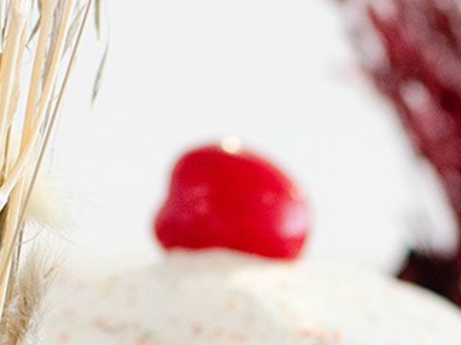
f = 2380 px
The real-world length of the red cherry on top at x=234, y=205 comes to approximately 42 mm.
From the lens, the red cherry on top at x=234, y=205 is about 689 mm away.
